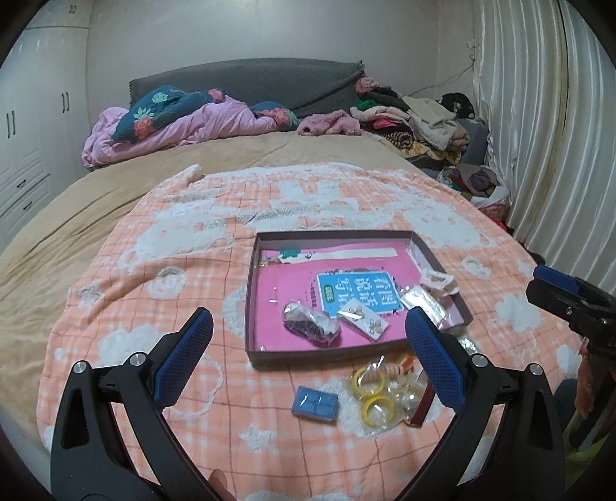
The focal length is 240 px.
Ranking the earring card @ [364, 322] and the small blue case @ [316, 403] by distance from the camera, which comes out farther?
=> The earring card
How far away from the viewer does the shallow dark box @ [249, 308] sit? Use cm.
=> Approximately 29.0 cm
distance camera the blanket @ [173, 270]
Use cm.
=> Approximately 35.8 cm
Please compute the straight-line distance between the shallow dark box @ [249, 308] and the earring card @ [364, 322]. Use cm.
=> Approximately 15.1 cm
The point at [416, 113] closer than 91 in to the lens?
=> Yes
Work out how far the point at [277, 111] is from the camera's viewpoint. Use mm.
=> Approximately 1384 mm
